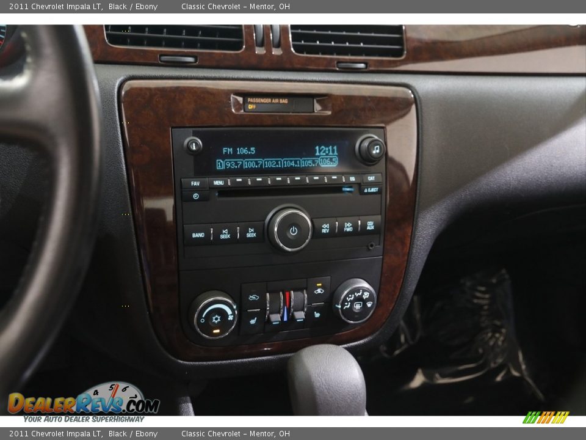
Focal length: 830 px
How far off is the temperature dial seen at (213, 314) from whoever took this picture?
(A) 228 millimetres (B) 773 millimetres (C) 420 millimetres (D) 124 millimetres
Answer:
B
What's the distance from my viewpoint to the radio display screen seen at (279, 150)?
(A) 769 millimetres (B) 427 millimetres
Answer:
A
would the gear shift lever seen at (326, 382) be more than 150 millimetres across
(A) Yes (B) No
Answer:
B
Determine whether the temperature dial seen at (213, 314) is wider than 110 millimetres.
(A) No (B) Yes
Answer:
A
What's the z-distance of the wood grain trim panel seen at (217, 112) from the camera?
(A) 100 millimetres (B) 196 millimetres (C) 753 millimetres (D) 384 millimetres
Answer:
C
How big is the radio display screen seen at (279, 150) along its longest side?
(A) 174 millimetres (B) 279 millimetres (C) 717 millimetres (D) 447 millimetres
Answer:
A
